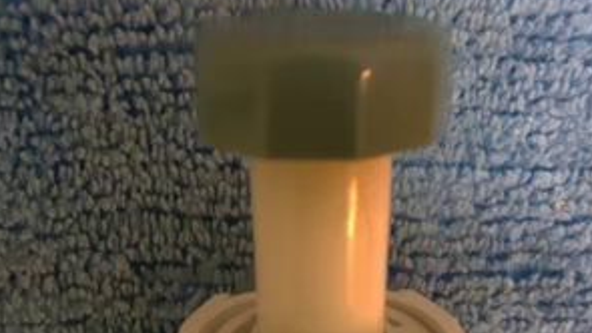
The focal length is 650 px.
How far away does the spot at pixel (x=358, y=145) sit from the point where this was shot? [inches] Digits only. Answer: 2.5
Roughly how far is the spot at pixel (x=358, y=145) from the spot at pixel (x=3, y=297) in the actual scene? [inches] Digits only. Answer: 2.2
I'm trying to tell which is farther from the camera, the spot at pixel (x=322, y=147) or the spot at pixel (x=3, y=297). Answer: spot at pixel (x=3, y=297)
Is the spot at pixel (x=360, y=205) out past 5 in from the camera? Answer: no
